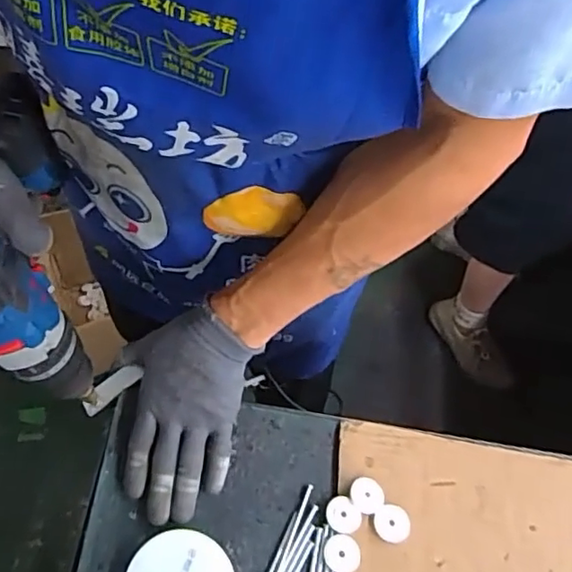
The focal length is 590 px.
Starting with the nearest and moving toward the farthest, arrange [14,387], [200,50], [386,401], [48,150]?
[200,50] → [48,150] → [14,387] → [386,401]

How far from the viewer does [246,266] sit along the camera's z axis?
1.791ft

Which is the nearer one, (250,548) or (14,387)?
(250,548)

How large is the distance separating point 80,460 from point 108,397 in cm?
75.1

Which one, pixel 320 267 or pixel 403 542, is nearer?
pixel 320 267

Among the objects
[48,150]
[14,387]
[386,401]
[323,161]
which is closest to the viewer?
[323,161]

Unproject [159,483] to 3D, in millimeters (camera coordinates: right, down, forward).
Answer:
(-107, 164, 486)

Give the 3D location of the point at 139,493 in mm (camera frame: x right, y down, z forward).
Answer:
(-123, 172, 487)

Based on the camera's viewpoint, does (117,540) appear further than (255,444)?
No

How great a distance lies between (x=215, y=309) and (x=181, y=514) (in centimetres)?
17.0

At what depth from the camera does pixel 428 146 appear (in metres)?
0.365

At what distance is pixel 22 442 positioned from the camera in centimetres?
119.8

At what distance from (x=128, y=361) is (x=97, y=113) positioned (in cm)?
27.5

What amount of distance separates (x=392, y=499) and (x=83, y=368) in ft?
0.915

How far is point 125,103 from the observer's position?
0.309m

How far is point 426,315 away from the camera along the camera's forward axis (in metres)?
1.453

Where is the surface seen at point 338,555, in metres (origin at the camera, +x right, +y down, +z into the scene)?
(0.040, 0.214, 0.486)

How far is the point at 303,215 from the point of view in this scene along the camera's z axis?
471mm

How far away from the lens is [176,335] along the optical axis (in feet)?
1.675

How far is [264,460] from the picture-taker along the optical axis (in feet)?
1.717

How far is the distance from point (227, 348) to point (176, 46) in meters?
0.297

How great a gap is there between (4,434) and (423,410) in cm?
91.5

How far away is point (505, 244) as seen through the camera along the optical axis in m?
1.242
